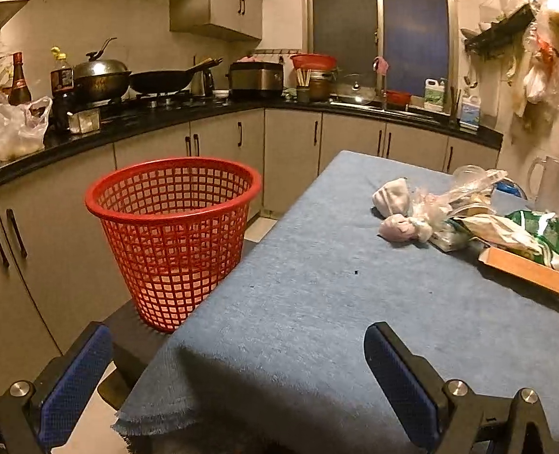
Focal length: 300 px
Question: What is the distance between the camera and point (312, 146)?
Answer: 1.717m

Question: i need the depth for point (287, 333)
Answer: 0.207m

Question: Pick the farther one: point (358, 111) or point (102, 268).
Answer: point (358, 111)

